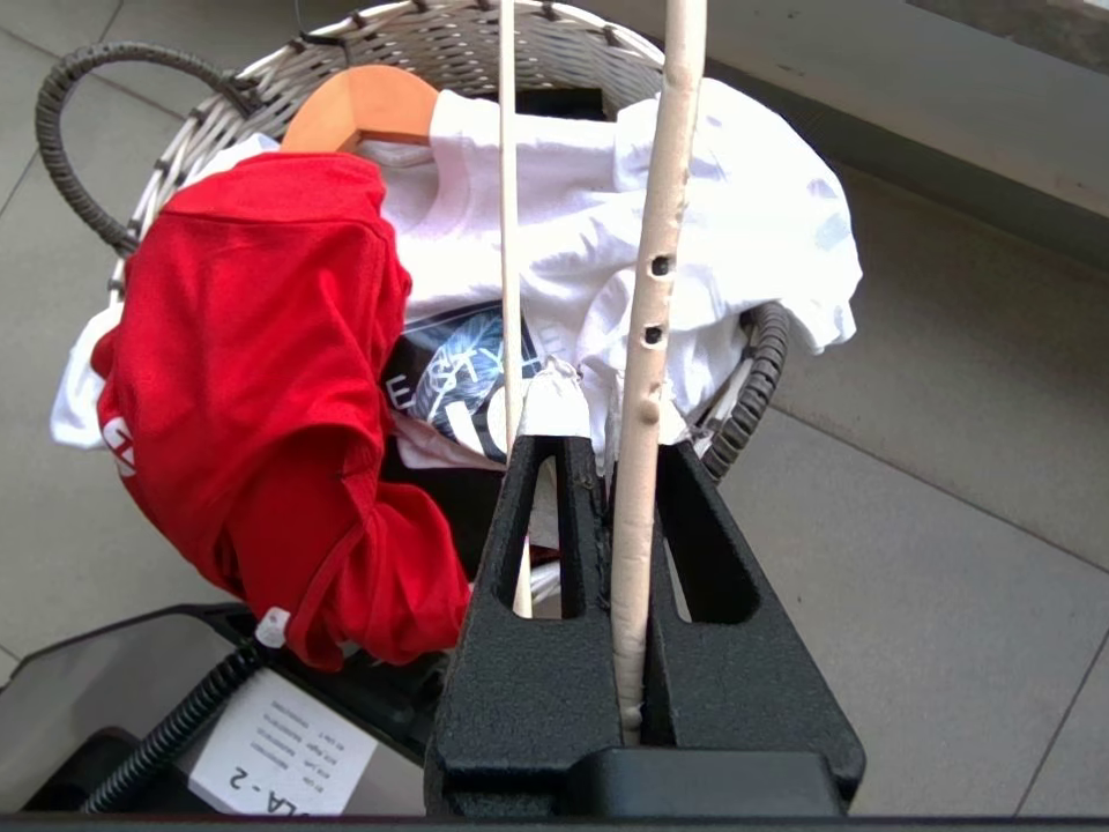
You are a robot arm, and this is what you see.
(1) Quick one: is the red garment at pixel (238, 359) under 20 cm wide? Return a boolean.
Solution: true
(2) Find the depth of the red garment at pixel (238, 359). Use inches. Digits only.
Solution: 12.9
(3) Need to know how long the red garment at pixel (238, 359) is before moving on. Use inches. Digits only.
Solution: 10.0
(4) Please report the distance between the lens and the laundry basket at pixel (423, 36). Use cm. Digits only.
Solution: 43.9
